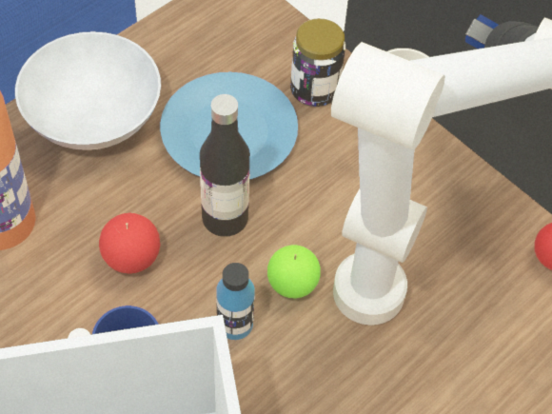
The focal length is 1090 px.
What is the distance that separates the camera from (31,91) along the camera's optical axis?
4.781 feet

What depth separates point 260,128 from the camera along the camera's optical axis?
1475 mm

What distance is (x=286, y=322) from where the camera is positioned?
1.32m

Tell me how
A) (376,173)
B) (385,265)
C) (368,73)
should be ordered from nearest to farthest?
(368,73), (376,173), (385,265)

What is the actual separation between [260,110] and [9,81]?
646 millimetres

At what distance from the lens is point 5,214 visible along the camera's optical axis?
4.275 feet

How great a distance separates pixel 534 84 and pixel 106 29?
1.16 m

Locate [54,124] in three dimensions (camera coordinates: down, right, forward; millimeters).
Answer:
(-112, -298, 1462)

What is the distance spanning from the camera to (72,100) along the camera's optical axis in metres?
1.49

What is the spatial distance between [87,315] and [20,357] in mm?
270

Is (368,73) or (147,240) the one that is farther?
(147,240)

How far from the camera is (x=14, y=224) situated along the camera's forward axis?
52.35 inches

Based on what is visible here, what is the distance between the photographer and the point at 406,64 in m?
0.88

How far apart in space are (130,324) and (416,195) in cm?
41.9

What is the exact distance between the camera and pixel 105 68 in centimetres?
150.3

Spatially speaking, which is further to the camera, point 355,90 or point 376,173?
point 376,173

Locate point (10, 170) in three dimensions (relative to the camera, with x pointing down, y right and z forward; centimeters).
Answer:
(-4.2, -30.7, 125.6)
